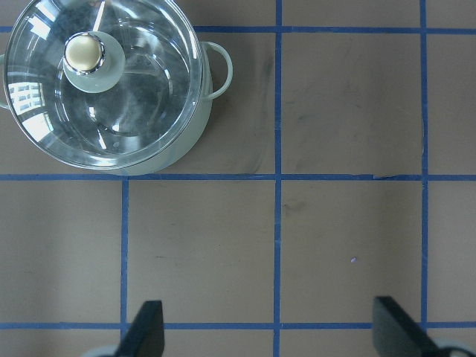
Query: pointing at the lid at (101, 102): required horizontal and vertical move
Measure in inches.
Result: left by 8 inches and up by 5 inches
Query: How far does the hand need to go straight ahead to be even with the lid at (101, 102) in inches?
Result: 13 inches
